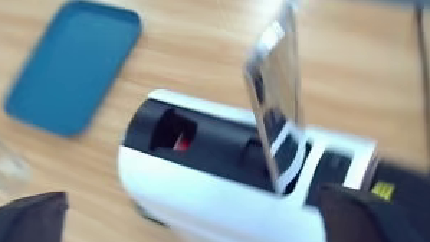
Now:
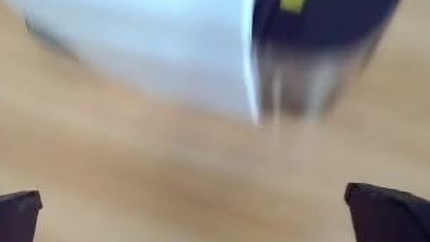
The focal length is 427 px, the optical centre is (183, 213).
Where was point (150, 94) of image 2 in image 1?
out of view
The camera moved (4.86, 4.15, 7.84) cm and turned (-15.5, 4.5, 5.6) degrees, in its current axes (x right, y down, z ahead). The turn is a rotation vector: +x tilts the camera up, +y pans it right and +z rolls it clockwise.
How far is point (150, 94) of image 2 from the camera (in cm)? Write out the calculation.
Same point in image 1: out of view, so can't triangulate
Depth ≈ 43.4 cm
